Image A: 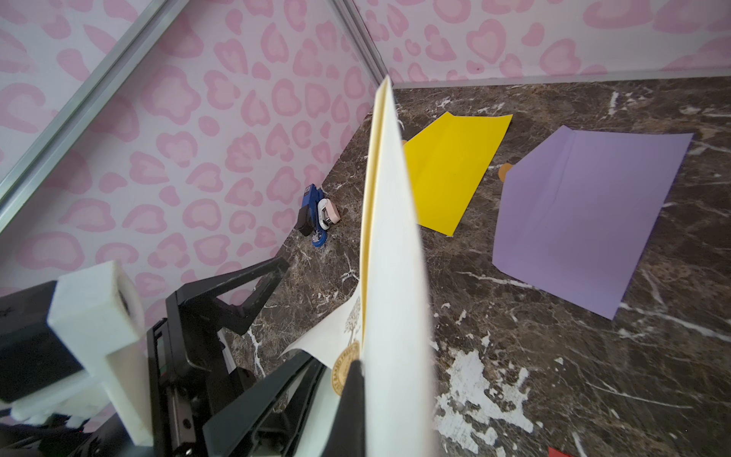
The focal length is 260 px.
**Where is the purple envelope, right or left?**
Right.

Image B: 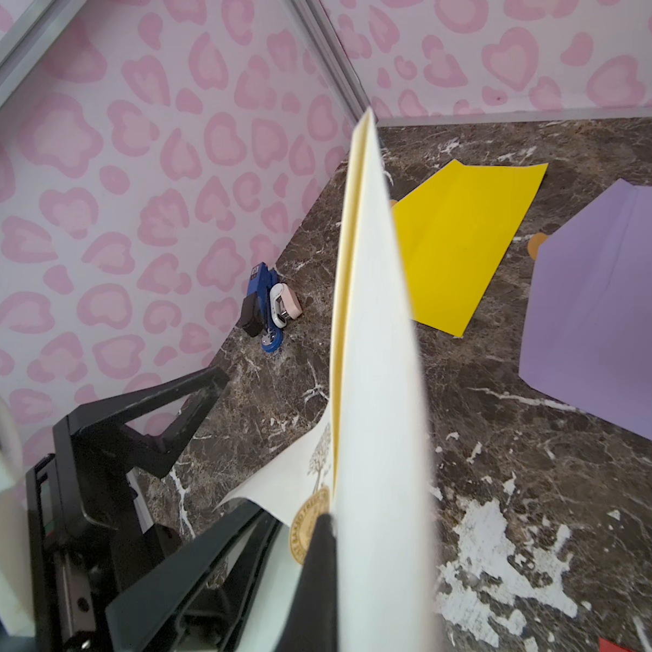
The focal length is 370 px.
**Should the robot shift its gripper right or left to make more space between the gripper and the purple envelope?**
Left.

